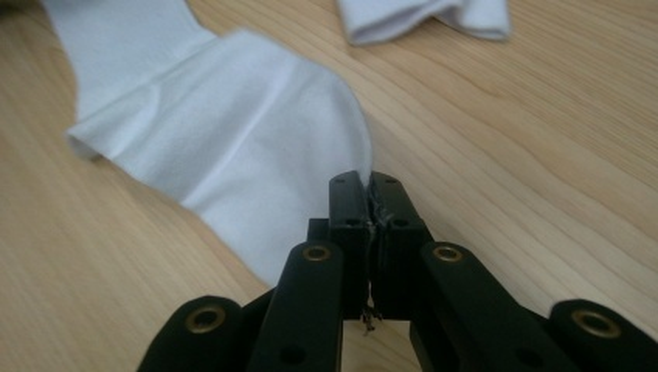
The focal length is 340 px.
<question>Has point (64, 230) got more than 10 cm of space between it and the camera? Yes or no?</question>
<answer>Yes</answer>
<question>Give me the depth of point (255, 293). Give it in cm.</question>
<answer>12.6</answer>
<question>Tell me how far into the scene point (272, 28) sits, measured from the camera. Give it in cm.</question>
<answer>18.3</answer>
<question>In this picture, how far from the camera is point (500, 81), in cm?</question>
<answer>16.1</answer>
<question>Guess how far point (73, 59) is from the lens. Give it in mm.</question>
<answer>183</answer>
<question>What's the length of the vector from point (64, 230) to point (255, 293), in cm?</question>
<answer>9.8</answer>
